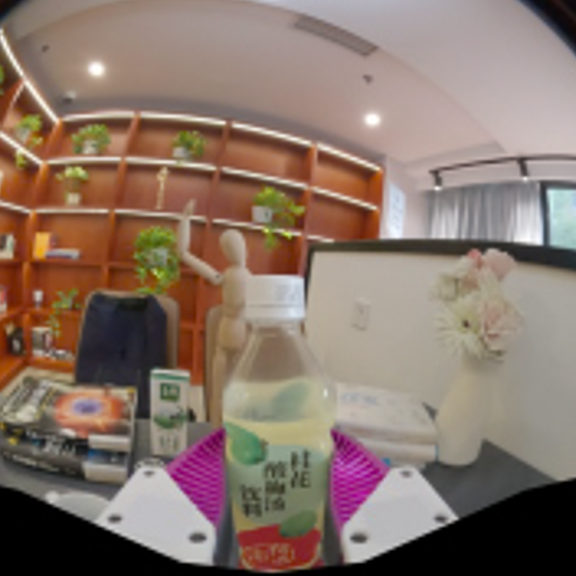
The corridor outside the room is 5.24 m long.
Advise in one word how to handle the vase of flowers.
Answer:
Gently
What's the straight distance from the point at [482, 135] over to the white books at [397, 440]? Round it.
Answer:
264 cm
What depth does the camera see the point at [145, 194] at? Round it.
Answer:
206 cm
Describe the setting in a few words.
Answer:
An office with wooden shelves
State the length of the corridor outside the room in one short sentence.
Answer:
The corridor outside the room is 5.24 m long.
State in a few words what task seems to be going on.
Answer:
Gripping a drink bottle
